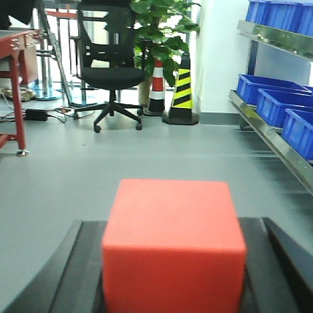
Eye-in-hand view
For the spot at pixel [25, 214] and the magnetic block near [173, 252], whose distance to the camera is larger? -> spot at pixel [25, 214]
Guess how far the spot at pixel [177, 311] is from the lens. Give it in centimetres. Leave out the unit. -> 9
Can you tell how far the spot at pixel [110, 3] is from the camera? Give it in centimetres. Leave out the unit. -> 308
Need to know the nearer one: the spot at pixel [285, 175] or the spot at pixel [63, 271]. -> spot at pixel [63, 271]
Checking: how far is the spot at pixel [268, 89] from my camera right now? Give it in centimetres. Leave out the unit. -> 248
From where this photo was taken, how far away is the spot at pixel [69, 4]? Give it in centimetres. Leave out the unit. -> 348
